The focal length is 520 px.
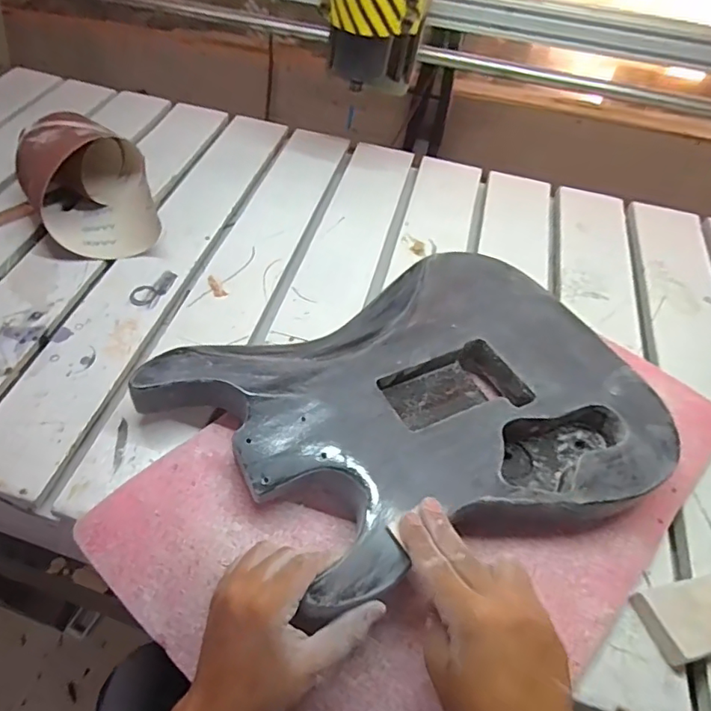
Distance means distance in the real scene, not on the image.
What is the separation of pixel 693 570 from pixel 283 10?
1.081 m

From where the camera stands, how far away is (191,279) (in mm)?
597

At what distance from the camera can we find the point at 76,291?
551 millimetres

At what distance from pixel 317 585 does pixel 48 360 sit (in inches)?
13.89

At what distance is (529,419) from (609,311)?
0.843 feet

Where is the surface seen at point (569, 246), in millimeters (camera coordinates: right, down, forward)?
(274, -142, 743)

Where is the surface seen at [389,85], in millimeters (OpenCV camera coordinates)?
(39, -357, 721)

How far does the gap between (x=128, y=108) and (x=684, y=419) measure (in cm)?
87.5

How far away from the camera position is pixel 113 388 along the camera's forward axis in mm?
482

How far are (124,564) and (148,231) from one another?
0.394 meters

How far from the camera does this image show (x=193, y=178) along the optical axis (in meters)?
0.725

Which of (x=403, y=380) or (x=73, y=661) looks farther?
(x=73, y=661)

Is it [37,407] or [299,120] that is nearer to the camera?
[37,407]

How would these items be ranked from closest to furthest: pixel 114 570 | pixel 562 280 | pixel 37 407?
pixel 114 570, pixel 37 407, pixel 562 280

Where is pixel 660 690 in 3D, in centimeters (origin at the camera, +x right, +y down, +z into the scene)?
(21.7, 24.4, 40.4)

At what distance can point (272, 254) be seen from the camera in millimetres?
642

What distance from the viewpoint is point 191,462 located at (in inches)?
17.01

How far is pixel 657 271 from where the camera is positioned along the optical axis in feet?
2.404

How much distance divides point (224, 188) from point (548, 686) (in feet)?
2.156

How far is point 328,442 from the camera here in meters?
0.424

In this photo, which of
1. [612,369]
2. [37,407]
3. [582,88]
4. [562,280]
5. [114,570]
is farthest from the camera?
[582,88]

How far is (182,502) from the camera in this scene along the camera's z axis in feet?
1.328
